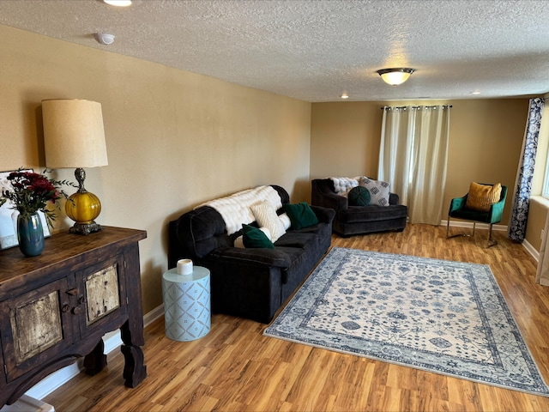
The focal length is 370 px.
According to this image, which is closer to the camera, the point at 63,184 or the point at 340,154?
the point at 63,184

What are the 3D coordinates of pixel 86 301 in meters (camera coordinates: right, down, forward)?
(-1.00, 0.51, 1.94)

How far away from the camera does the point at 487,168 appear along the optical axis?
6.14 metres

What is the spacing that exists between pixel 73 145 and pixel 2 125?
1.22 feet

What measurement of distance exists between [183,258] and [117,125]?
1268 mm

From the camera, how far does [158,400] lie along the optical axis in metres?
2.23

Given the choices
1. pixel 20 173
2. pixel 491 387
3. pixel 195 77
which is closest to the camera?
pixel 20 173

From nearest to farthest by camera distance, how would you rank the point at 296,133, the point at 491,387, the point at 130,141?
the point at 491,387
the point at 130,141
the point at 296,133

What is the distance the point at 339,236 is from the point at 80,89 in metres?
4.28

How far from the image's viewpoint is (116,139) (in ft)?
8.76

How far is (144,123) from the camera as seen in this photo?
115 inches

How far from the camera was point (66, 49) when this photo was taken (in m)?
2.29

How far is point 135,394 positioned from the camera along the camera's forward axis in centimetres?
228

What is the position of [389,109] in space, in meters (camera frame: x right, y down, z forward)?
(2.03, -1.71, 6.48)

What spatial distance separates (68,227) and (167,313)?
100 cm

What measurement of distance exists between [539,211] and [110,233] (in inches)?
205

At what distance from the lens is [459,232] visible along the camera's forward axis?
6.09m

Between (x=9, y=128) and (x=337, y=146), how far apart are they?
18.6 ft

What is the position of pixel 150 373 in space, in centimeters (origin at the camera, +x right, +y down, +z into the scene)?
(-84, 114, 248)

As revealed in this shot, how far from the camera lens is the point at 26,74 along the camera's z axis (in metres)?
2.08

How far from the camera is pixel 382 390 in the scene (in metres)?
2.32

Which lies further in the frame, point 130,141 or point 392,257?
point 392,257

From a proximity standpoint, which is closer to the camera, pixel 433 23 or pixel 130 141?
pixel 433 23
